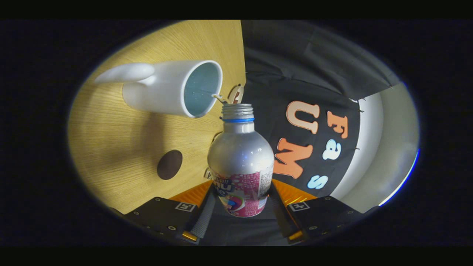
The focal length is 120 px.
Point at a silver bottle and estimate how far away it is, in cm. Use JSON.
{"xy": [241, 159], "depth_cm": 9.2}
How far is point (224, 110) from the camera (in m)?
0.100
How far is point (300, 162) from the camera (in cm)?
82.0
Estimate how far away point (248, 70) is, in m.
0.885
